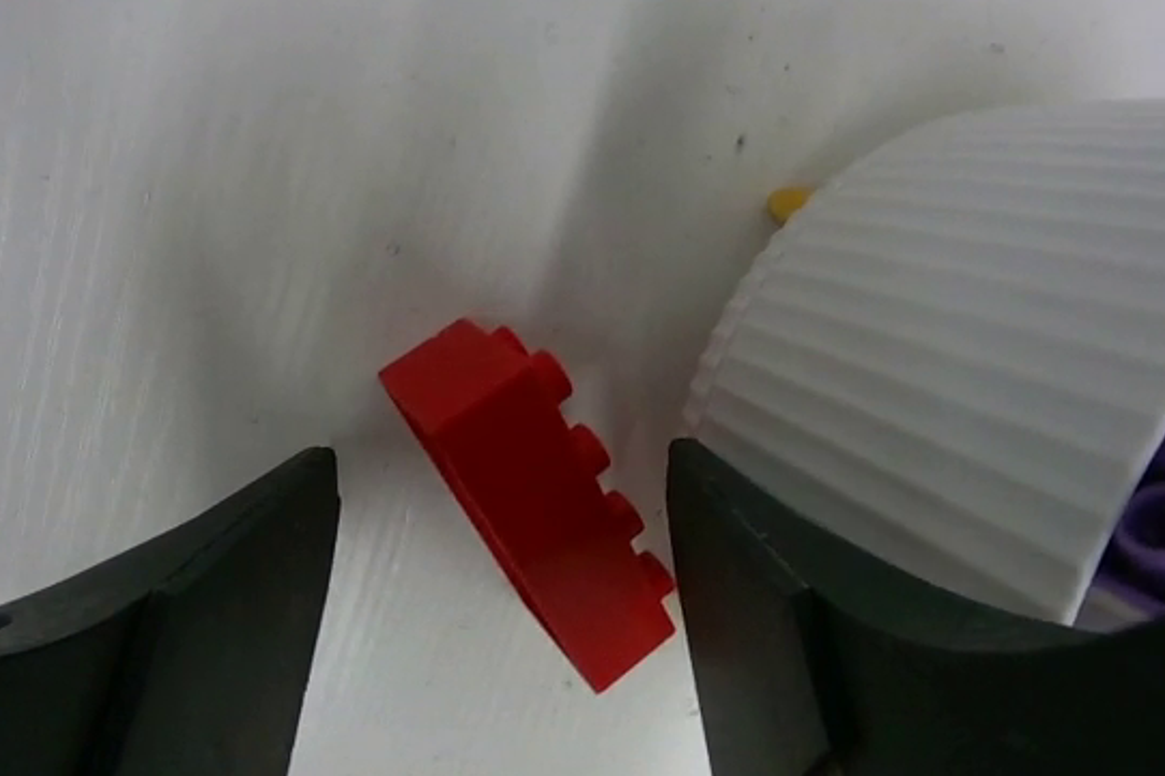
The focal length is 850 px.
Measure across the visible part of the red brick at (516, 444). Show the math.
True size ≈ 6.9 cm
Edge pixels: (443, 332), (652, 652)
Apparent size = √((652 - 443)² + (652 - 332)²) = 382 px
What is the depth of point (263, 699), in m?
0.107
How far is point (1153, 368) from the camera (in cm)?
8.9
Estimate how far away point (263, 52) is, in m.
0.129
